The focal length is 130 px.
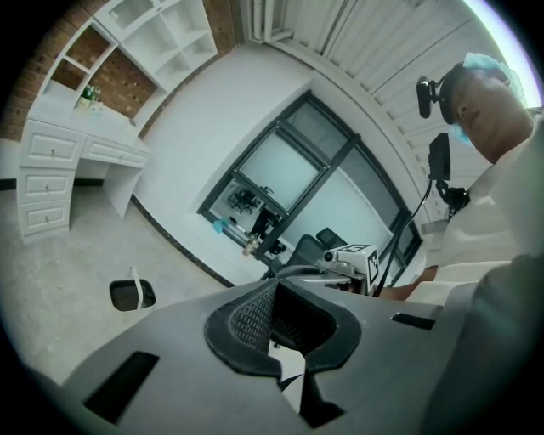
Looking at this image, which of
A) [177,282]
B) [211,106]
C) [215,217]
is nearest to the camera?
[177,282]

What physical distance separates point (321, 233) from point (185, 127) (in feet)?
5.828

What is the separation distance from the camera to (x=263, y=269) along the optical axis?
1497 millimetres

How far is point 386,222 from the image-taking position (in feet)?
5.922

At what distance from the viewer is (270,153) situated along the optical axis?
59.17 inches

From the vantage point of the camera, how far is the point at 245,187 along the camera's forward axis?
4.983 feet

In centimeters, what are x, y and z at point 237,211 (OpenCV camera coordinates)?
(-46.3, -5.2, 157.3)

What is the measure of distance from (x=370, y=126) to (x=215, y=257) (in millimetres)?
2404

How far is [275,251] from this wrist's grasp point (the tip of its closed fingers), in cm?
157.5

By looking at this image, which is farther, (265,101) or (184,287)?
(265,101)

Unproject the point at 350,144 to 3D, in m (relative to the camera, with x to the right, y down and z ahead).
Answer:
(1.024, -0.961, 1.449)

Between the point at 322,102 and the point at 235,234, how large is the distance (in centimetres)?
216.0

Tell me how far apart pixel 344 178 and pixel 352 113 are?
88.2 cm

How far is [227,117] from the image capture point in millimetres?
1067

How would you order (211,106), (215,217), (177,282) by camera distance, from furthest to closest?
1. (215,217)
2. (211,106)
3. (177,282)

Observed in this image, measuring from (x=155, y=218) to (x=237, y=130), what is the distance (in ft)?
4.251

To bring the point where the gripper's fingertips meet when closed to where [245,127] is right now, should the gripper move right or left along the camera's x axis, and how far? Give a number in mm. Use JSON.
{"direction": "left", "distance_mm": 296}

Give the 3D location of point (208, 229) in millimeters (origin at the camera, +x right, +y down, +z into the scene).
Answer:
(-754, 168, 1371)

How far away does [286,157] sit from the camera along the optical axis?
1.523 metres

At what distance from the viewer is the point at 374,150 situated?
1.458 metres

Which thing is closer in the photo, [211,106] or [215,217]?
[211,106]

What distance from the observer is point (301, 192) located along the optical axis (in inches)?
62.20

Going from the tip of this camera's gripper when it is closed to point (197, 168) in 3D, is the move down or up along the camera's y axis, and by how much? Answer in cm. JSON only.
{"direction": "up", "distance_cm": 51.7}

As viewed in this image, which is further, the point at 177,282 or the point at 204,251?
the point at 204,251

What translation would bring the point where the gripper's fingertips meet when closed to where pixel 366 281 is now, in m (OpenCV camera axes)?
(0.129, 0.046, 0.044)

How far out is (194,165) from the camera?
3.655 ft

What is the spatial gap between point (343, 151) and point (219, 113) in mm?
1542
